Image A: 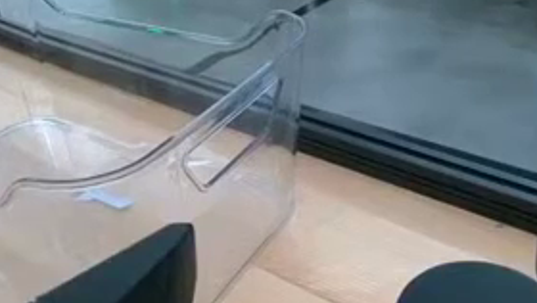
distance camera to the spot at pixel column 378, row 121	2.102m
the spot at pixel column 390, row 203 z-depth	0.358m
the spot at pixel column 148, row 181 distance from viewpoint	0.233m
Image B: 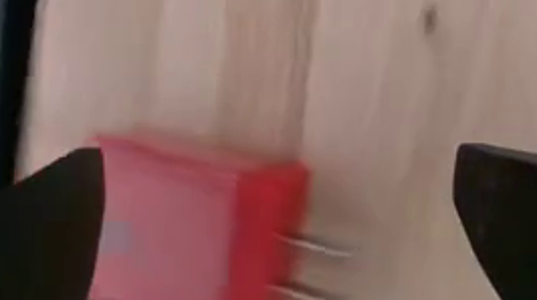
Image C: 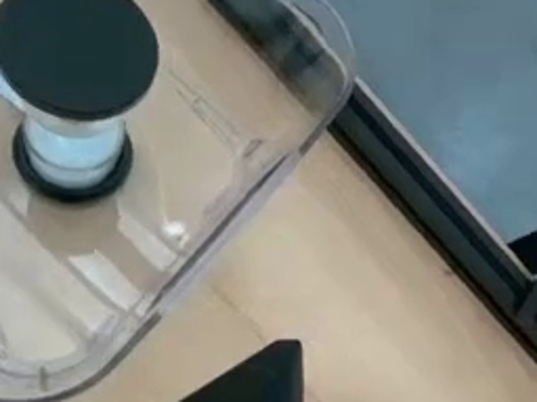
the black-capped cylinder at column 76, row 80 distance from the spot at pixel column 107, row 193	0.100m
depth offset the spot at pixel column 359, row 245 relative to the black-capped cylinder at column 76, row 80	0.120m
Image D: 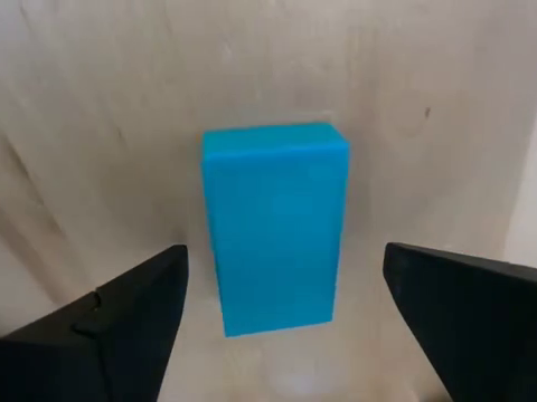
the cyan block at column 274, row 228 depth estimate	0.093m
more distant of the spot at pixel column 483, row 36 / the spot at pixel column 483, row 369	The spot at pixel column 483, row 36
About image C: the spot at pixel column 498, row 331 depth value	0.348m
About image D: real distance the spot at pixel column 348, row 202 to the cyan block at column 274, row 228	0.031m
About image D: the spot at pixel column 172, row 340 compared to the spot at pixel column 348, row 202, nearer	The spot at pixel column 172, row 340
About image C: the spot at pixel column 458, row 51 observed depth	1.487m
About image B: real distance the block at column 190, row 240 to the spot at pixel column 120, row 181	0.024m
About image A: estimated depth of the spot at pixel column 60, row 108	0.485m
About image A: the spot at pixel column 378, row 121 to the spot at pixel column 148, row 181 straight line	1.918m
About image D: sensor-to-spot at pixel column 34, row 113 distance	0.086m
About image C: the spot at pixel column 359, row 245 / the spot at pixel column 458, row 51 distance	1.255m
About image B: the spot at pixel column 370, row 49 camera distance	0.171m
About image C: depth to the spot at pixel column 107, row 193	0.316m
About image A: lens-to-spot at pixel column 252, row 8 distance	3.052m
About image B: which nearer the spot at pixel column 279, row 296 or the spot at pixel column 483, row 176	The spot at pixel column 483, row 176
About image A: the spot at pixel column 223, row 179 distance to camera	0.287m
